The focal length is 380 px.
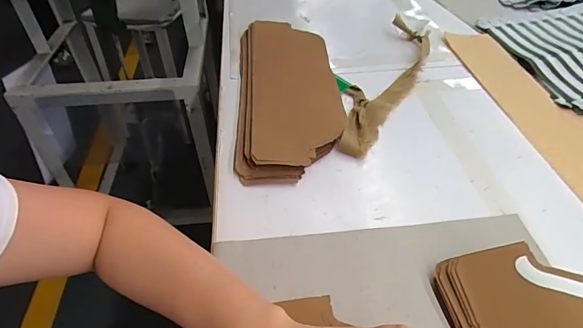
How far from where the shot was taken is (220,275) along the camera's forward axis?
35.1 cm

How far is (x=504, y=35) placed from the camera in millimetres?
780

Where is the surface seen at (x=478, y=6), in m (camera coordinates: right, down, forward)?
(0.473, -0.398, 0.938)

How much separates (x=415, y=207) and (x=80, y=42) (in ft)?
3.432

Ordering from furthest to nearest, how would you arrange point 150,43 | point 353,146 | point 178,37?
point 150,43 → point 178,37 → point 353,146

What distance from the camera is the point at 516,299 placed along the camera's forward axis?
354 mm

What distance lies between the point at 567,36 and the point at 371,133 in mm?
528

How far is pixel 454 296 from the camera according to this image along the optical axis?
0.375 m

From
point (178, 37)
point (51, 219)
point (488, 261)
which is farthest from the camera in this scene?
point (178, 37)

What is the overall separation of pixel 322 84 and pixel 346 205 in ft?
0.816

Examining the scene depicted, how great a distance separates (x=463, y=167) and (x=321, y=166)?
0.192m

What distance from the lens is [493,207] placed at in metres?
0.467

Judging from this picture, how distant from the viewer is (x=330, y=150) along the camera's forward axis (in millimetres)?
530

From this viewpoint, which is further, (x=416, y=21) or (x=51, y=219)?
(x=416, y=21)

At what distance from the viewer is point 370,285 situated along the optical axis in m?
0.396

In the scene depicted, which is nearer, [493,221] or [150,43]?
[493,221]

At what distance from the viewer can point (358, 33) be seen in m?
1.051

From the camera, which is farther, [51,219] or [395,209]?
[395,209]

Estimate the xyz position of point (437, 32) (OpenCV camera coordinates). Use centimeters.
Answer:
(30.8, -27.9, 78.8)

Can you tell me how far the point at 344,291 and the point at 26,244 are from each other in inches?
11.25

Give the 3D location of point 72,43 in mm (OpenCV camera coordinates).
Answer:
(-619, -343, 1067)

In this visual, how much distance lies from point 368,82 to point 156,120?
2.785 ft

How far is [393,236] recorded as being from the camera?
440 millimetres
